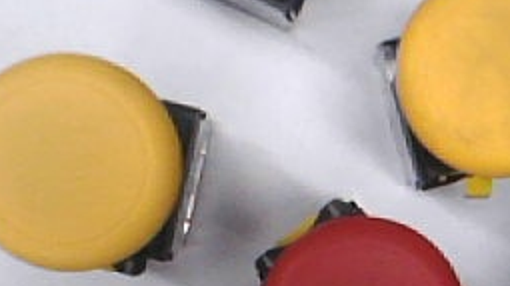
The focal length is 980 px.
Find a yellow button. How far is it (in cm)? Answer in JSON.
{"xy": [69, 151], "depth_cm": 17.1}
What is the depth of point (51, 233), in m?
0.171
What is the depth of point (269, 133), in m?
0.247
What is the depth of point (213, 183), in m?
0.247
